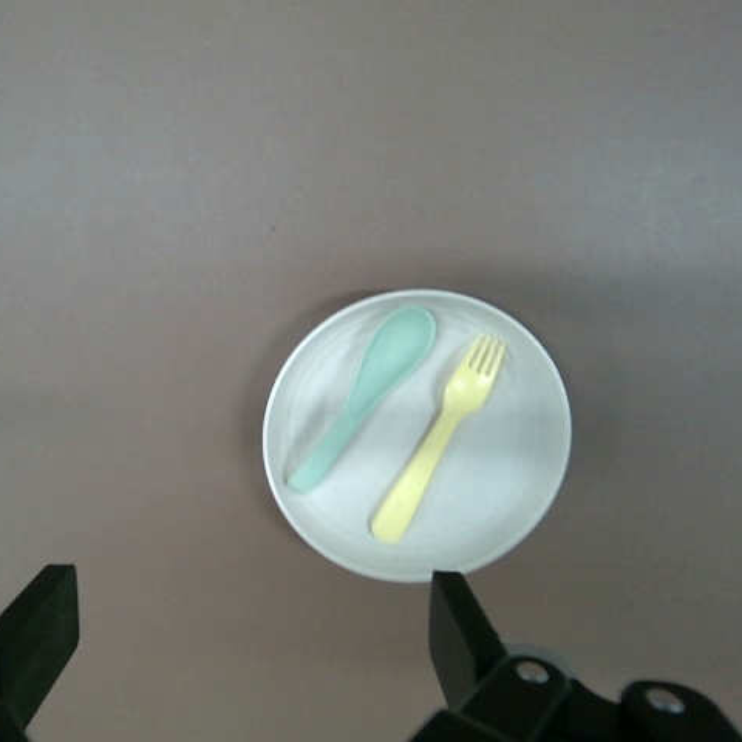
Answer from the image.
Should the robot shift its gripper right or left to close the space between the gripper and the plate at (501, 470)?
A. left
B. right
B

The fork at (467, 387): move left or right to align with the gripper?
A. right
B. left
B

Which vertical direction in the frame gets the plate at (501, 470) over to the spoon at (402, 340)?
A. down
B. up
B

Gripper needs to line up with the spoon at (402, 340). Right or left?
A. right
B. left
A

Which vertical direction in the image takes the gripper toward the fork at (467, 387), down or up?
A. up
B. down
A

